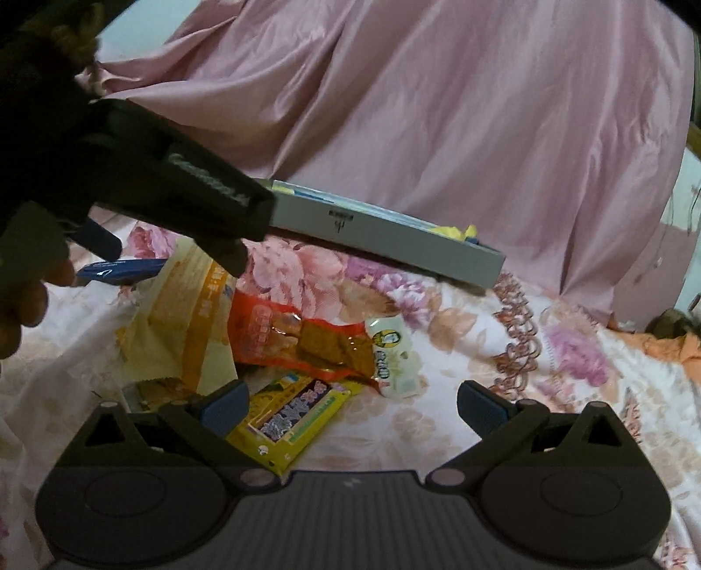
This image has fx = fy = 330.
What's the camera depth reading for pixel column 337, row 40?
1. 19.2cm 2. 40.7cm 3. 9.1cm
2
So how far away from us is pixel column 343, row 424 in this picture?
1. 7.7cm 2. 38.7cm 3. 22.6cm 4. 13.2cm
3
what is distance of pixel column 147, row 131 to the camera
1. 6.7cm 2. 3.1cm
1
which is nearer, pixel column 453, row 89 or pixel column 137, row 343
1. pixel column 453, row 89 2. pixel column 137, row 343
2
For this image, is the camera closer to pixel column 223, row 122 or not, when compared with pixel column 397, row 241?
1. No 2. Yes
1
